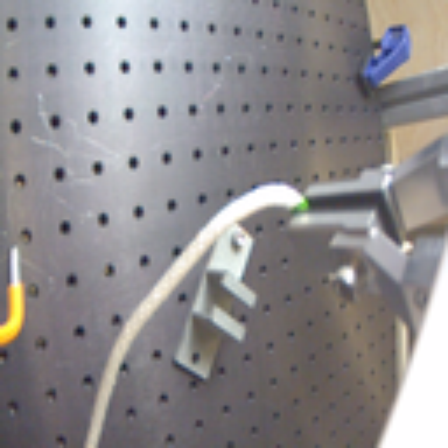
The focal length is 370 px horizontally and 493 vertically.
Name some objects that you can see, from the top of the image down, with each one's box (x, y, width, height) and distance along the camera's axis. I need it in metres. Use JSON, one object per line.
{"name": "blue clamp", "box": [360, 24, 53, 64], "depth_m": 0.394}
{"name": "metal bracket", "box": [378, 66, 70, 64], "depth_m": 0.387}
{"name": "metal bracket", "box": [175, 224, 81, 154], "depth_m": 0.234}

